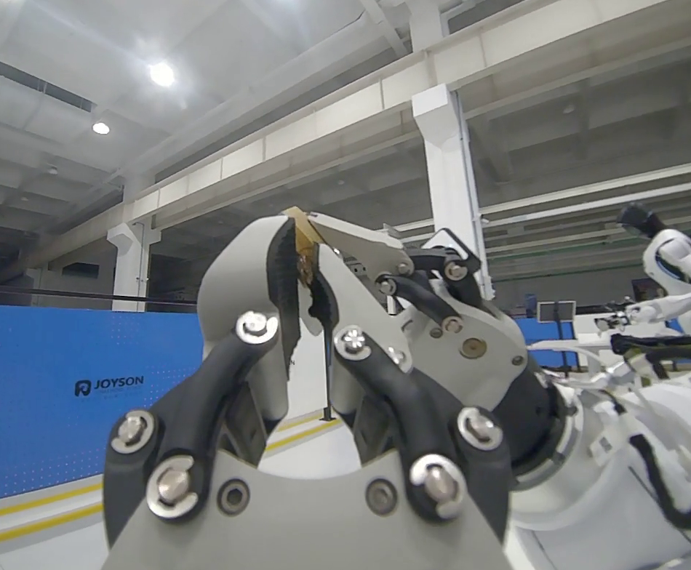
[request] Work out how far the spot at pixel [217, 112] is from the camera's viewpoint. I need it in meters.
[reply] 8.953m
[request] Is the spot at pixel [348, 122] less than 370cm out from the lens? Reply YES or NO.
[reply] NO
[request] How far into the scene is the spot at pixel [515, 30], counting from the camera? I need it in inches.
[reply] 227.6in
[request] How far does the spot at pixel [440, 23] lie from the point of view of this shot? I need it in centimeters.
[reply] 651.3cm
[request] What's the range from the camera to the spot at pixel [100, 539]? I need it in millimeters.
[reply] 1445mm
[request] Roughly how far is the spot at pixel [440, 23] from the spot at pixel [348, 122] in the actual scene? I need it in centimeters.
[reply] 262.2cm
